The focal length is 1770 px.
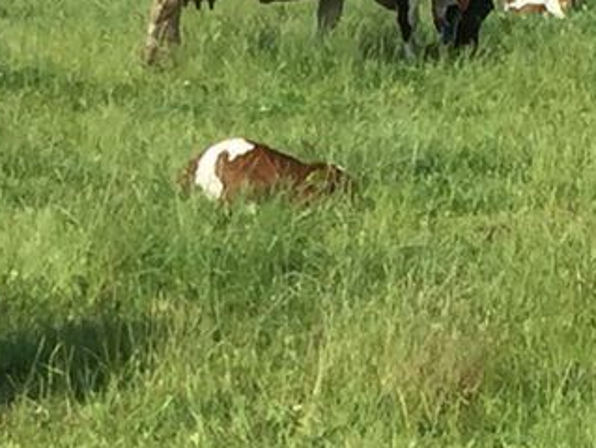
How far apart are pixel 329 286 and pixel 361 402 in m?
1.27

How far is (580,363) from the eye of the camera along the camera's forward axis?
6.01 meters

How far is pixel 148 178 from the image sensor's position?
8.55 meters

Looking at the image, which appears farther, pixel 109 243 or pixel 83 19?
pixel 83 19

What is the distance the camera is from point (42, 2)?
14964 mm

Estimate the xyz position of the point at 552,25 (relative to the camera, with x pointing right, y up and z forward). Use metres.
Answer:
(1.94, 1.52, 13.51)

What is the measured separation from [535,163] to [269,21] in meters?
5.21

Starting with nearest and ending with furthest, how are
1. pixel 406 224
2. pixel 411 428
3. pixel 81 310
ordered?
pixel 411 428, pixel 81 310, pixel 406 224

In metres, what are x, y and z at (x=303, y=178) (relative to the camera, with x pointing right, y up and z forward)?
(0.03, 0.21, 8.23)

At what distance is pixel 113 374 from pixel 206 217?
1.77 m

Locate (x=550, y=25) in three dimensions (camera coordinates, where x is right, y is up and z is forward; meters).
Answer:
(1.93, 1.52, 13.51)

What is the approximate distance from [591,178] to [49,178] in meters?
2.64

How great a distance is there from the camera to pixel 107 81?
11338 mm

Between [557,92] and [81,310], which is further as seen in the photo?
[557,92]

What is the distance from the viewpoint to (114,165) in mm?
8845

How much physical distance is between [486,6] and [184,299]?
22.0ft

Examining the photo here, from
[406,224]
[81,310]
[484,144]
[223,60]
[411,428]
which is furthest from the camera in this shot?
[223,60]

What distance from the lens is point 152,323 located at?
648 cm

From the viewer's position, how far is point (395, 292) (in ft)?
21.9

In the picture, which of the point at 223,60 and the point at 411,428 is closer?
the point at 411,428

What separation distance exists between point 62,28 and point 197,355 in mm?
7552

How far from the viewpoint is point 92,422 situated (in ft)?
18.2

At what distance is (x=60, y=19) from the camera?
13.9m
